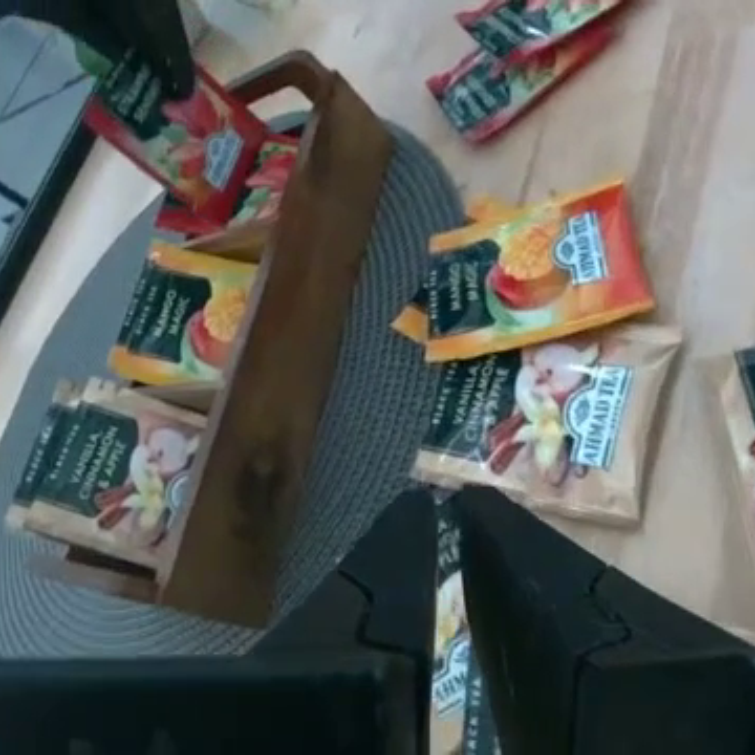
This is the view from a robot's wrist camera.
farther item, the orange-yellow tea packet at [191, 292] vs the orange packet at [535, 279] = orange-yellow tea packet
